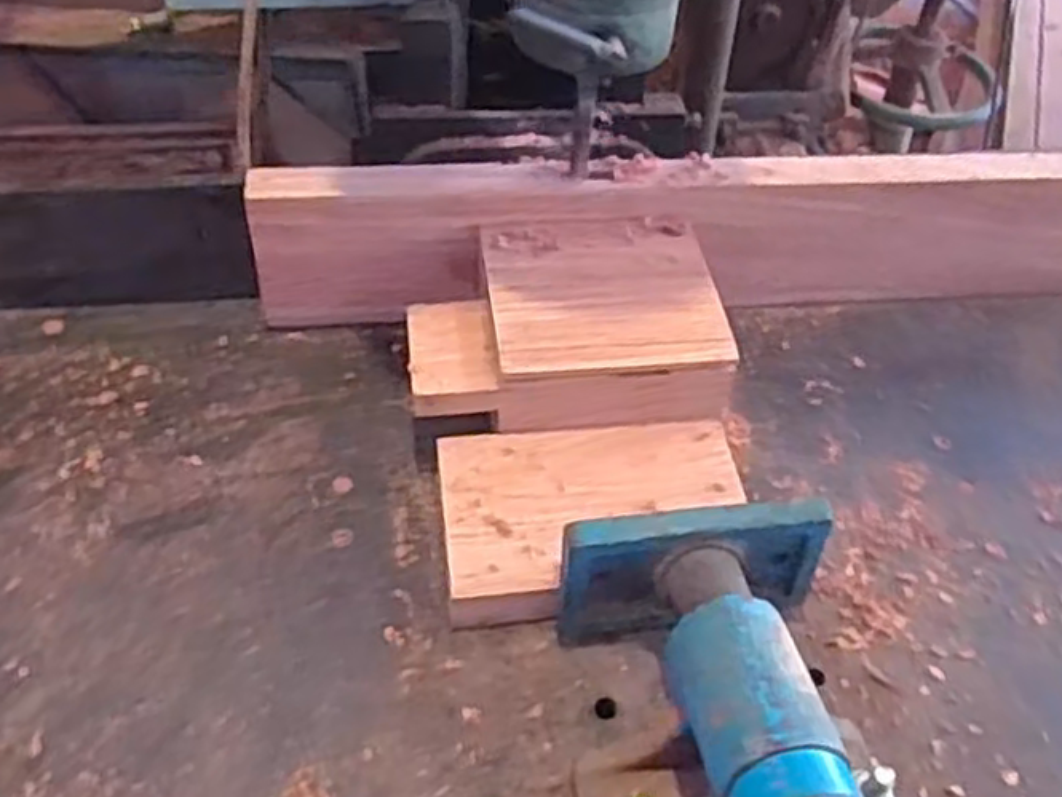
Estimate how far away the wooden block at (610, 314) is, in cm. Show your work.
Edge pixels: (490, 334), (734, 334)
Actual size ≈ 13.9 cm
Apparent size = 734 - 490 = 244 px
Focal length ≈ 1040 px
Depth = focal length * actual size / apparent size = 1040 * 13.9 / 244 = 59.2 cm
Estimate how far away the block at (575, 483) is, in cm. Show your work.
Edge pixels: (442, 523), (745, 499)
Actual size ≈ 15.9 cm
Apparent size = sqrt((745 - 442)^2 + (523 - 499)^2) = 304 px
Depth = focal length * actual size / apparent size = 1040 * 15.9 / 304 = 54.4 cm
